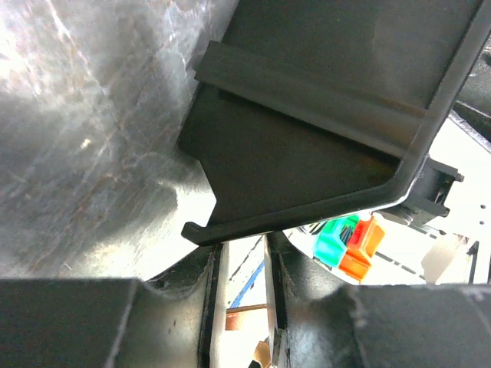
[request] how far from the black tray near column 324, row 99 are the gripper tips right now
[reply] About 0.081 meters straight-line.
